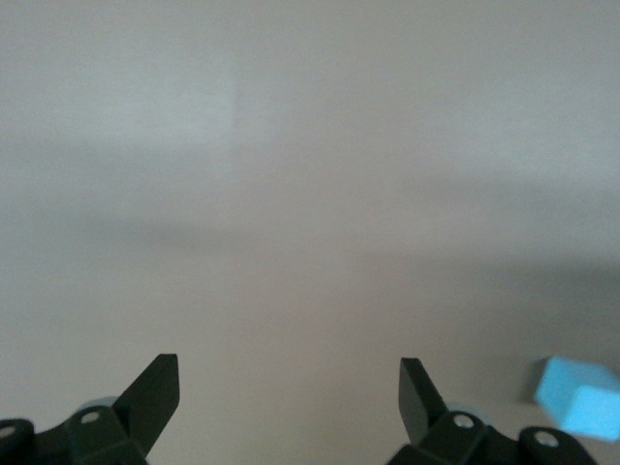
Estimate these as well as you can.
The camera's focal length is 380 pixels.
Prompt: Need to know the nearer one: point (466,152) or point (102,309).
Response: Point (466,152) is closest.

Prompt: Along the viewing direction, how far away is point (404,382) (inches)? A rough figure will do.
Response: Its depth is about 6 in.

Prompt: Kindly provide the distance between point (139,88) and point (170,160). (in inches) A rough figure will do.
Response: Best guess: 3 in.

